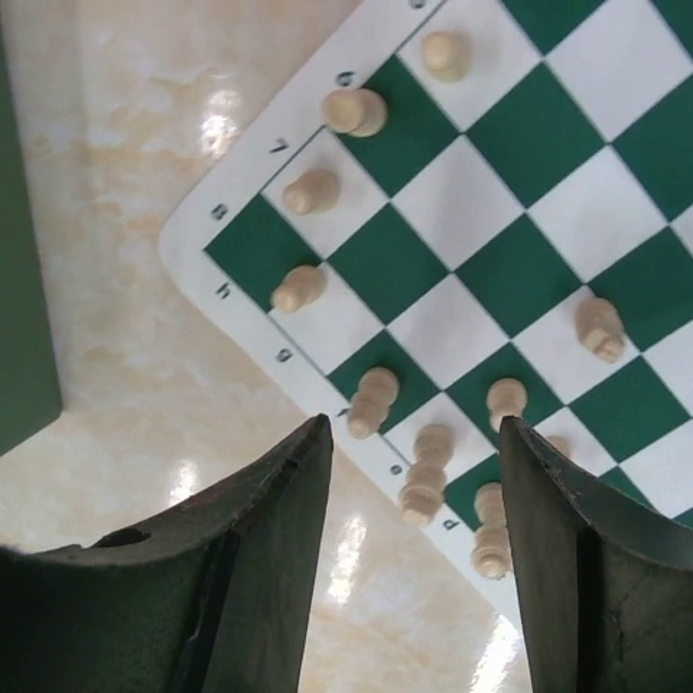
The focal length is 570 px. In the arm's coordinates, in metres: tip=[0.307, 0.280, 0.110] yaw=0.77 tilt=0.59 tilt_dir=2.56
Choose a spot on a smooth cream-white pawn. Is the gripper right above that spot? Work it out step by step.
Smooth cream-white pawn: pixel (354, 111)
Where the gripper would land: (450, 335)
Gap right in the image ≈ -0.030 m
Gap up in the image ≈ 0.083 m
Image right, in the arm's axes = (cos(yaw), sin(yaw)) = (cos(0.77), sin(0.77)) = (0.718, 0.696)
Image up, in the arm's axes = (-sin(yaw), cos(yaw)) = (-0.696, 0.718)
Move = gap right × image right + gap up × image up = -0.030 × (0.718, 0.696) + 0.083 × (-0.696, 0.718) = (-0.079, 0.039) m
Goal = tip + move = (0.307, 0.280) + (-0.079, 0.039) = (0.228, 0.319) m
Length of the move = √((-0.079)² + 0.039²) = 0.088 m
Lined up (within 0.02 m)? 0.088 ≥ 0.02, so no
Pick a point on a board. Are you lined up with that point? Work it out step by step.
Board: pixel (672, 159)
Where the gripper would land: (450, 335)
Gap right in the image ≈ 0.078 m
Gap up in the image ≈ 0.071 m
Image right, in the arm's axes = (cos(yaw), sin(yaw)) = (cos(0.77), sin(0.77)) = (0.718, 0.696)
Image up, in the arm's axes = (-sin(yaw), cos(yaw)) = (-0.696, 0.718)
Move = gap right × image right + gap up × image up = 0.078 × (0.718, 0.696) + 0.071 × (-0.696, 0.718) = (0.007, 0.105) m
Goal = tip + move = (0.307, 0.280) + (0.007, 0.105) = (0.314, 0.385) m
Length of the move = √(0.007² + 0.105²) = 0.105 m
Lined up (within 0.02 m)? 0.105 ≥ 0.02, so no
